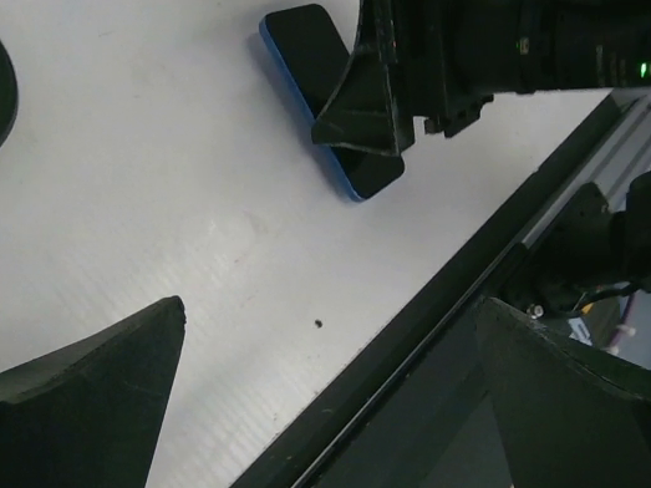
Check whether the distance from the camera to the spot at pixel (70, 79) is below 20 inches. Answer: Yes
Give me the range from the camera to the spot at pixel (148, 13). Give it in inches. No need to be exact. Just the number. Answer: 13
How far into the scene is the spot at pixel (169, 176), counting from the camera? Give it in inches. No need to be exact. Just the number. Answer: 12
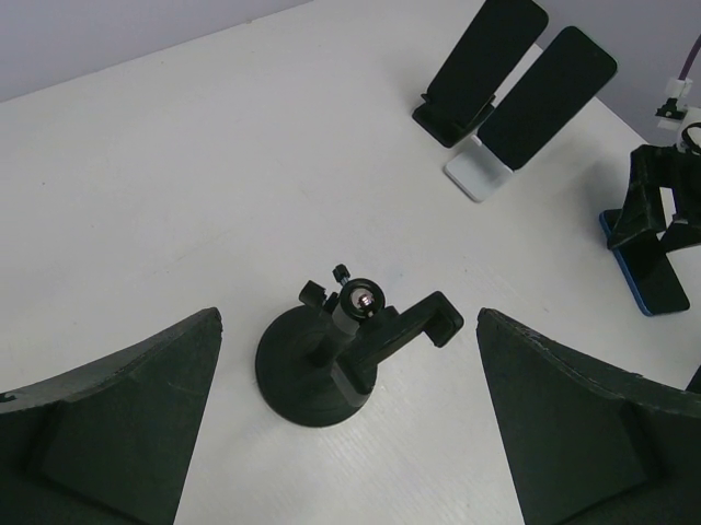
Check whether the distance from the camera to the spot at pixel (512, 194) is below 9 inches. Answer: No
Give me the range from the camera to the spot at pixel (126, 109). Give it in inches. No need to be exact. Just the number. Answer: 19
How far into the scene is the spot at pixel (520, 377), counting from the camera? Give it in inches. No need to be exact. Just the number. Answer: 4
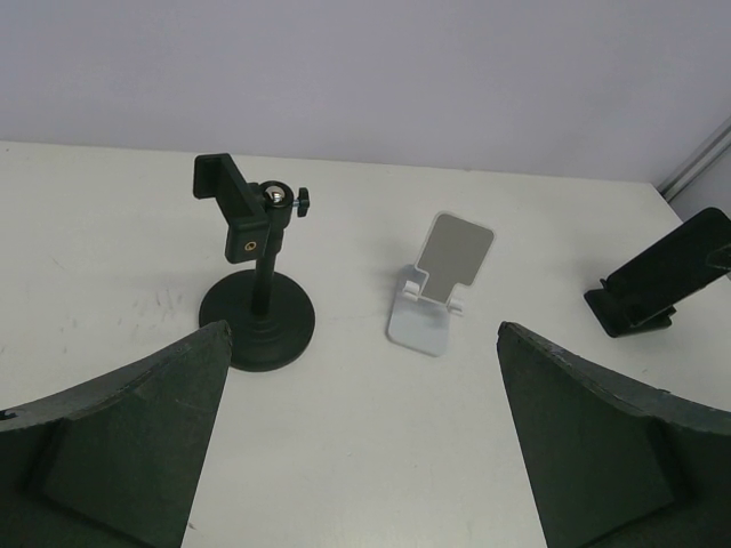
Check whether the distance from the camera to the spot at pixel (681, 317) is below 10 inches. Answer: No
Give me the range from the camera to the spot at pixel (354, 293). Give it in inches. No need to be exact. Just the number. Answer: 20
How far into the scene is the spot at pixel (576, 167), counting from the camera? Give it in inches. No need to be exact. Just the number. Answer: 29
